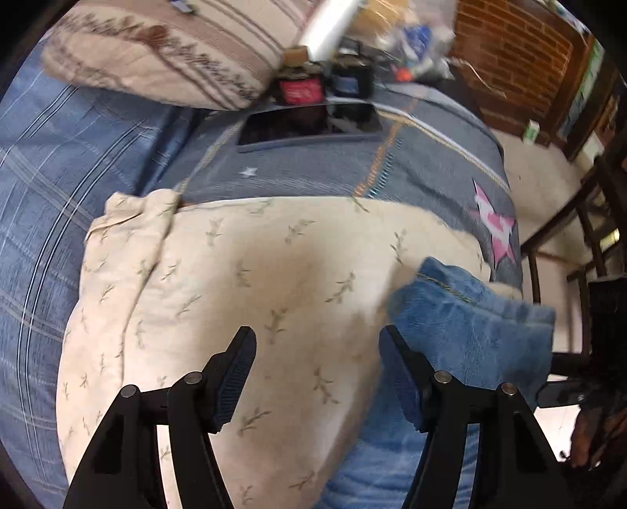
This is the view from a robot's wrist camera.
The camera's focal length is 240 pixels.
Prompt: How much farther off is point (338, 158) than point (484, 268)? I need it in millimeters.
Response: 54 mm

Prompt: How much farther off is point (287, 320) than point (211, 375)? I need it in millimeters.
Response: 75 mm

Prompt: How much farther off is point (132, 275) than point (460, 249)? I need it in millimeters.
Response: 27 mm

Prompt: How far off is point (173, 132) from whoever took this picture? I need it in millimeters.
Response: 256 mm

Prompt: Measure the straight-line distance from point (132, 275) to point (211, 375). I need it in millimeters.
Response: 162 mm

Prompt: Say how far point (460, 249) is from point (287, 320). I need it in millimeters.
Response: 125 mm

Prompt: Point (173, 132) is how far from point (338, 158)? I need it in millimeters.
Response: 242 mm

